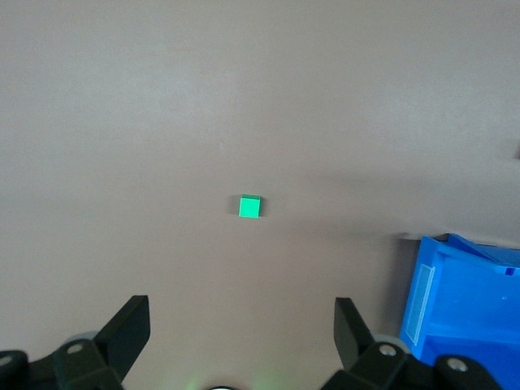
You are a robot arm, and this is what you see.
In the pointing direction, the distance still to close between the jaws and the green cube is 40 centimetres.
In image space, the end effector points at the green cube after moving up.
